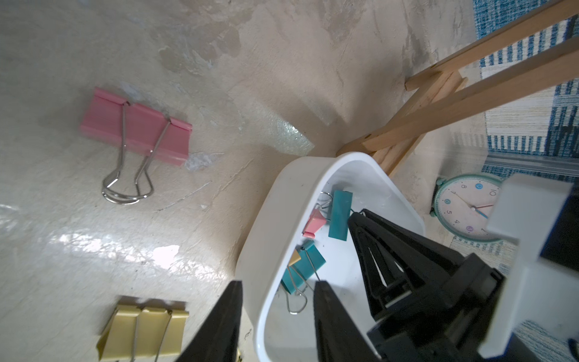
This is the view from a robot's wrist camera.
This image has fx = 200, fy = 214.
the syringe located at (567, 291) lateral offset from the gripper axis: not found
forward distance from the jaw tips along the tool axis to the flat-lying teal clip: 8.6 centimeters
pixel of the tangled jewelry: not in this picture
